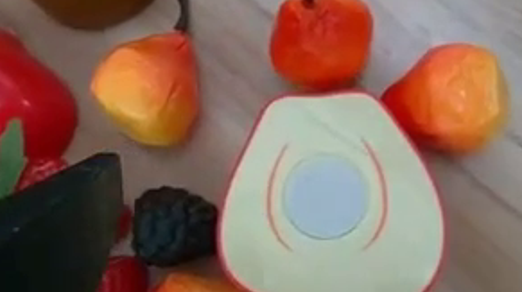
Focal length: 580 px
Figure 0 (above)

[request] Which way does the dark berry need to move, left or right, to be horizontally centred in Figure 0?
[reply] Right.
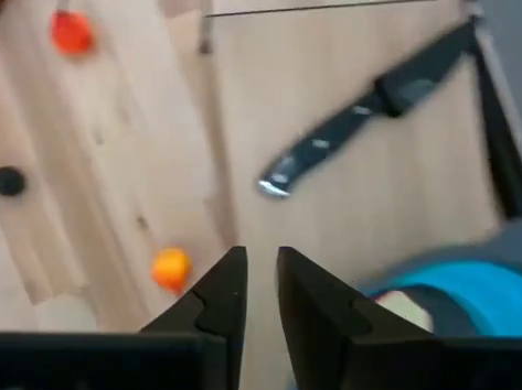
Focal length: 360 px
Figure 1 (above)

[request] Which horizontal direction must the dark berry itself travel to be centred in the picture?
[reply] Right.
